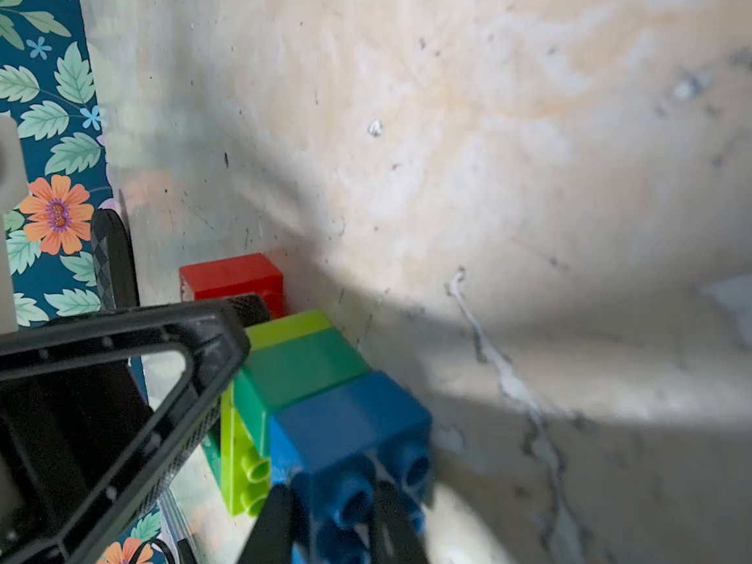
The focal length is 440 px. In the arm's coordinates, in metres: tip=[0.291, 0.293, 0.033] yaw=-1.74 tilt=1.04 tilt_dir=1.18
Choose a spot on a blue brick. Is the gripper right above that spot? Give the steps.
Blue brick: at (345, 438)
Going straight down, the gripper lands at: (409, 464)
Gap right in the picture ≈ 0.002 m
Gap up in the picture ≈ 0.017 m
Picture right, in the arm's axes = (cos(yaw), sin(yaw)) = (cos(-1.74), sin(-1.74)) = (-0.168, -0.986)
Picture up, in the arm's axes = (-sin(yaw), cos(yaw)) = (0.986, -0.168)
Move = gap right × picture right + gap up × picture up = 0.002 × (-0.168, -0.986) + 0.017 × (0.986, -0.168) = (0.016, -0.005) m
Goal = tip + move = (0.291, 0.293) + (0.016, -0.005) = (0.307, 0.288) m
Distance to move = √(0.016² + (-0.005)²) = 0.017 m
Lined up (within 0.02 m)? 0.017 < 0.02, so yes
